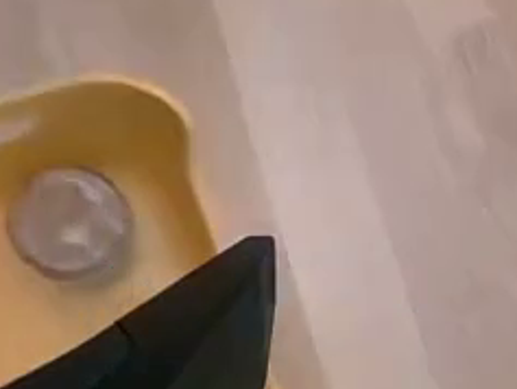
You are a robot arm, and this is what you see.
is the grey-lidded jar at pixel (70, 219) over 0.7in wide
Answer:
Yep
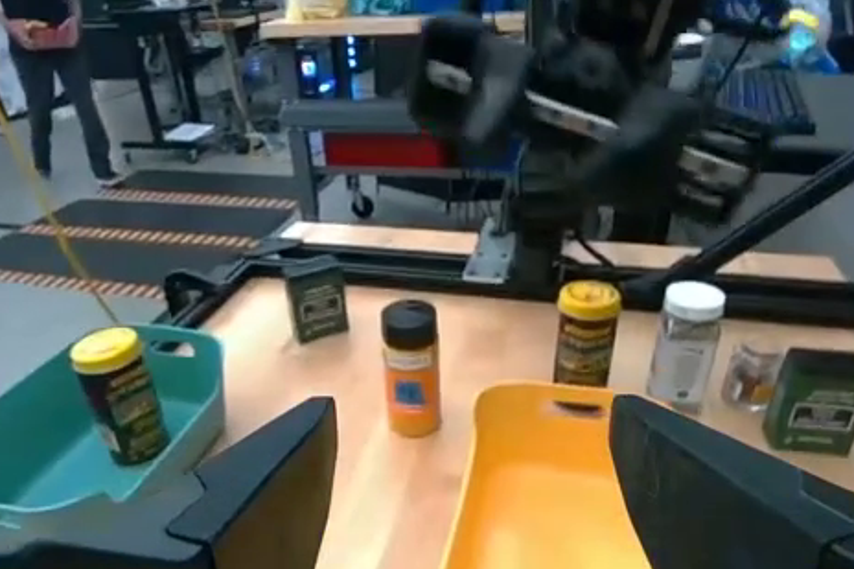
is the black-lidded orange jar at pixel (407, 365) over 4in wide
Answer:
Nope
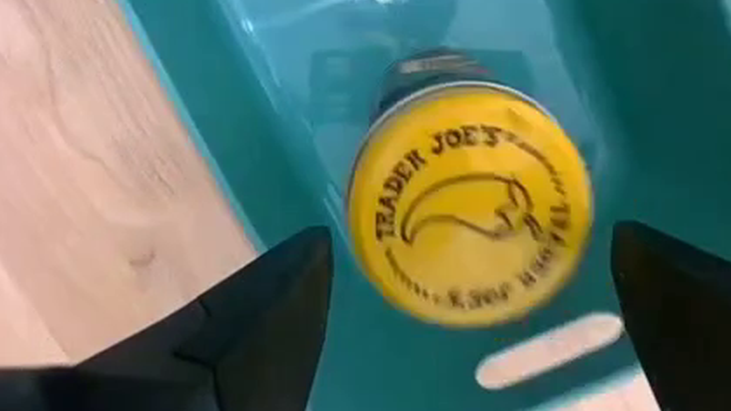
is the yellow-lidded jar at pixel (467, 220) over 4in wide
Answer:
Nope
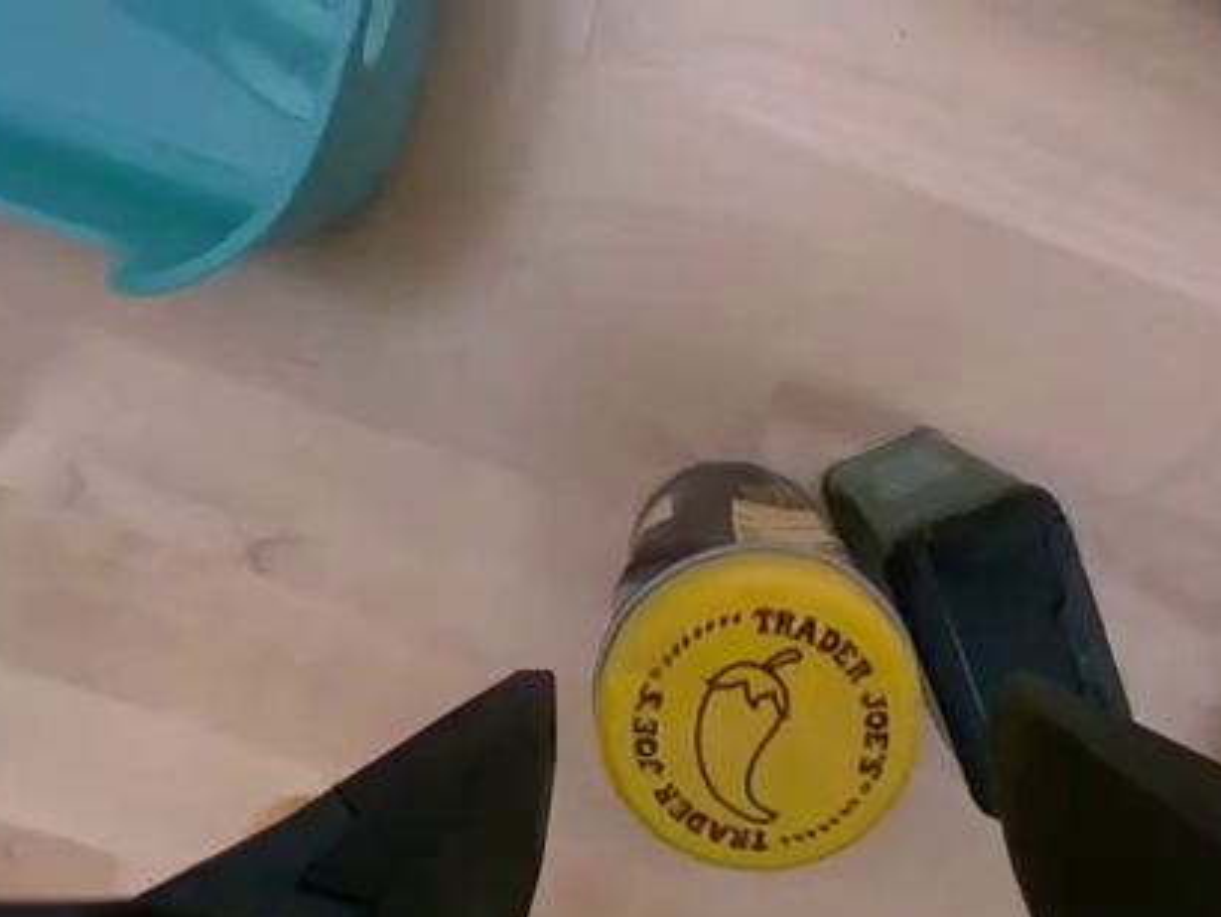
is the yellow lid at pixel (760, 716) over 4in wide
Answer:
Nope
